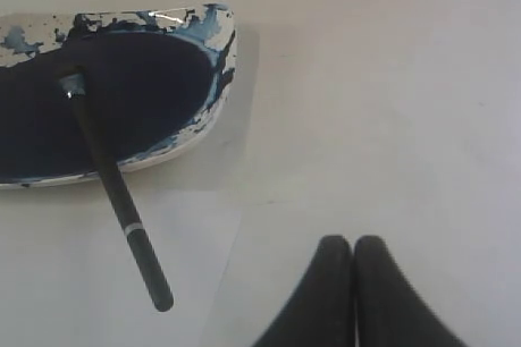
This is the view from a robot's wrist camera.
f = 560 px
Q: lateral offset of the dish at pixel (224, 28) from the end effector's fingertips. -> 10.1 centimeters to the left.
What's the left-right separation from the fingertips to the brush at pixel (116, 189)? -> About 12.7 centimeters to the left.
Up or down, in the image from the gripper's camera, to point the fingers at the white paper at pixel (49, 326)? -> It has to go down to point at the white paper at pixel (49, 326).
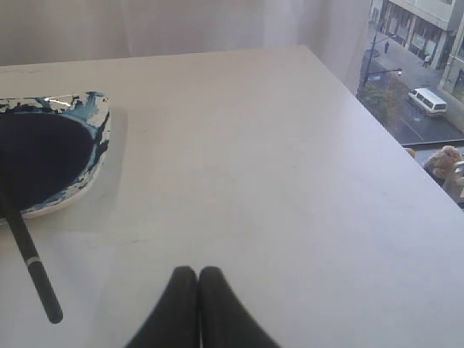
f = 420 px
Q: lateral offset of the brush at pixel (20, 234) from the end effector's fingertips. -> 12.4 centimeters to the left.
